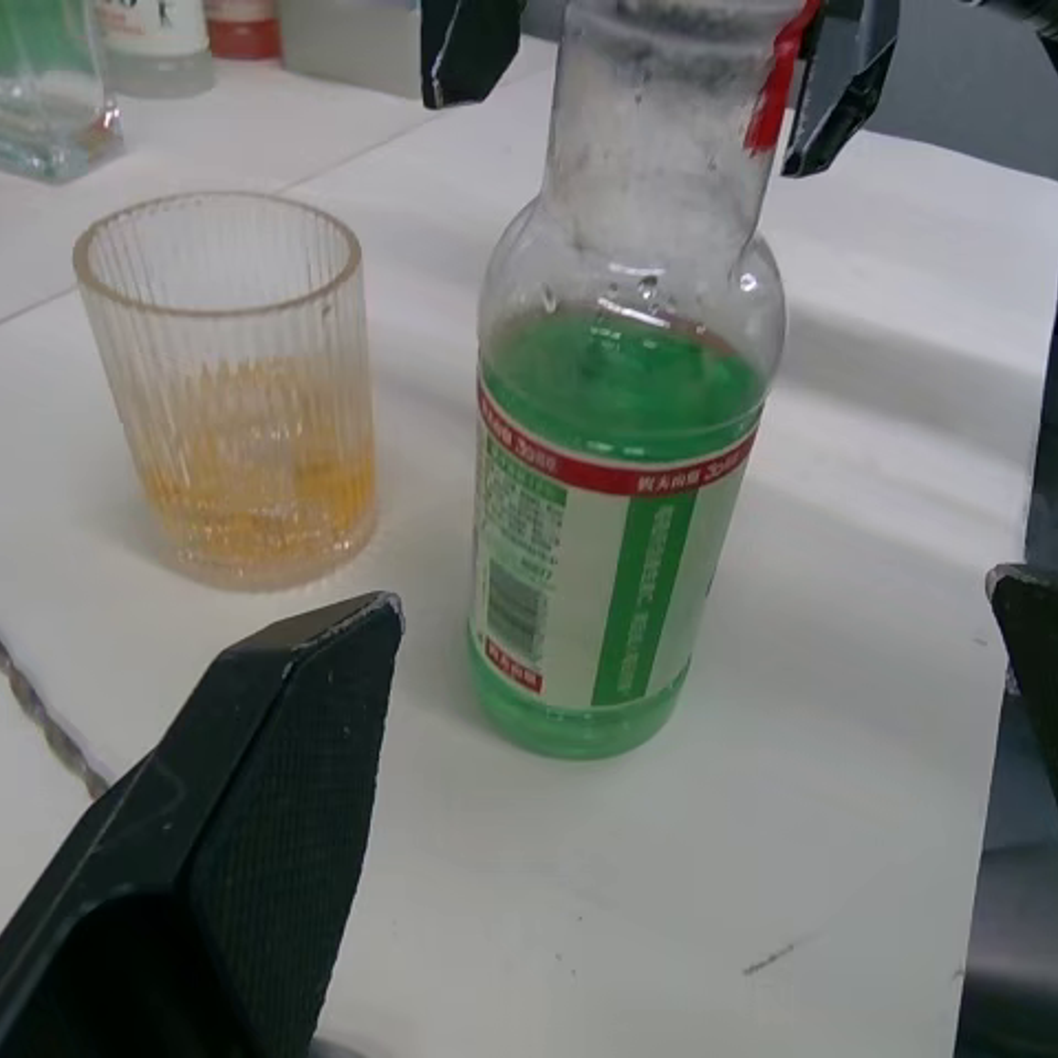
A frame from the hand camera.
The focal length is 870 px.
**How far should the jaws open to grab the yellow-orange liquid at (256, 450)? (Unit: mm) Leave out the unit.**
63

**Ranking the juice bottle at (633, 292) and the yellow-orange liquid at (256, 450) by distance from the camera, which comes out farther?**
yellow-orange liquid

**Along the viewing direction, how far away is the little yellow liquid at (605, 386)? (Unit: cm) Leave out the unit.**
16.5

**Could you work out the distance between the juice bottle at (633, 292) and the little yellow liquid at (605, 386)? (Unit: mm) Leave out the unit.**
18

